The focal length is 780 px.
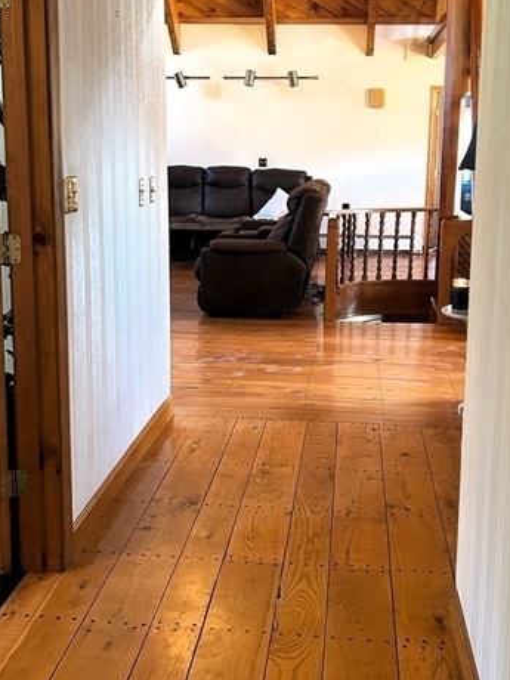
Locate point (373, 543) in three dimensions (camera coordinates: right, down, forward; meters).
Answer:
(0.40, 0.69, 2.72)

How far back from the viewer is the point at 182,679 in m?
2.04

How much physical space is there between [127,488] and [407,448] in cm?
127

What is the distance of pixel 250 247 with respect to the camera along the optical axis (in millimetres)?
6124

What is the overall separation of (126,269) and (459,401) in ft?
6.67

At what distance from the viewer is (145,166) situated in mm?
3385

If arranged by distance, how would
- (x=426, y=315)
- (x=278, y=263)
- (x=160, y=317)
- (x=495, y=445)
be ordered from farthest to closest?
(x=426, y=315)
(x=278, y=263)
(x=160, y=317)
(x=495, y=445)

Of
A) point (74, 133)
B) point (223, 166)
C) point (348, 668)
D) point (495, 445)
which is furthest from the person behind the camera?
point (223, 166)

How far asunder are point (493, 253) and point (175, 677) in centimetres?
132

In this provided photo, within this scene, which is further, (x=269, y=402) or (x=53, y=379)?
(x=269, y=402)

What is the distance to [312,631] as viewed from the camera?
7.33 feet

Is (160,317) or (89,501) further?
(160,317)

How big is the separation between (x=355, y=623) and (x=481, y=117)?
145 cm

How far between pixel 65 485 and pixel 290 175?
795 cm

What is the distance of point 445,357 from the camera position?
5130 millimetres

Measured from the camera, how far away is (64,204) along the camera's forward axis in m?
2.39

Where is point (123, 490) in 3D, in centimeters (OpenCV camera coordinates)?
(-51, 58, 312)

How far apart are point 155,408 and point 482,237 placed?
205 cm

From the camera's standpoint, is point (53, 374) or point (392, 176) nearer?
point (53, 374)

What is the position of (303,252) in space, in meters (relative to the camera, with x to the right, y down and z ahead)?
(0.39, -0.71, 6.20)

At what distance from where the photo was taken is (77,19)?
2.46 m

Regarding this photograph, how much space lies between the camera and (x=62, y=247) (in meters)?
2.40

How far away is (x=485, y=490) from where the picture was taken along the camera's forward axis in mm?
1881
